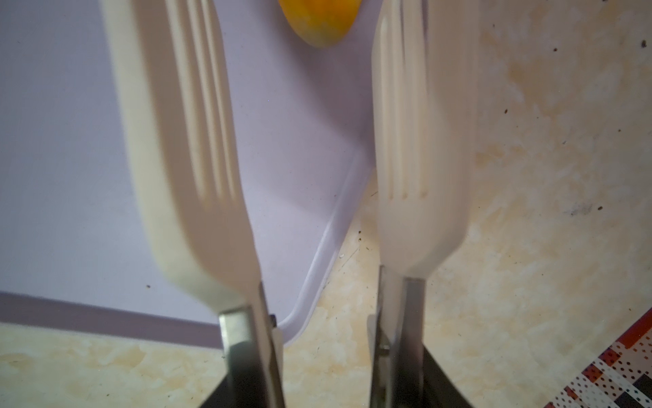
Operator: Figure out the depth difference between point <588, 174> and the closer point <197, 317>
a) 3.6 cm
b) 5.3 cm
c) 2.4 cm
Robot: c
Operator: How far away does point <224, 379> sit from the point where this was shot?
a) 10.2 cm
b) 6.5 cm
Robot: b
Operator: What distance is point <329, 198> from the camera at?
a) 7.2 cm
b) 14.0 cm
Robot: b
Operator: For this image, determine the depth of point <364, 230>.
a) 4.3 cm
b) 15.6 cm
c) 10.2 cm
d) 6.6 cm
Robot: b
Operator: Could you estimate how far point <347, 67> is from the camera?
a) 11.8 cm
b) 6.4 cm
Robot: a
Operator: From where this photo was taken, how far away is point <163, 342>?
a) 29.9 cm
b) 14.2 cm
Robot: b
